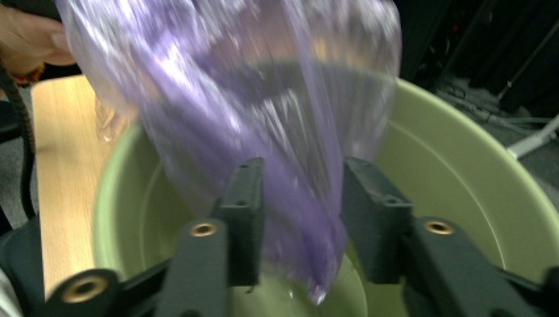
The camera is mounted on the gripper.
Next, the distance between the bin at (x=448, y=165) and point (x=268, y=50). A rough figure will do. 14 centimeters
Camera-to-point (x=111, y=201) range? A rough figure will do. 12 centimeters
Depth reading at point (x=226, y=53)? A rough figure will do. 14 centimeters
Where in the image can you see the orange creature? No orange creature in view
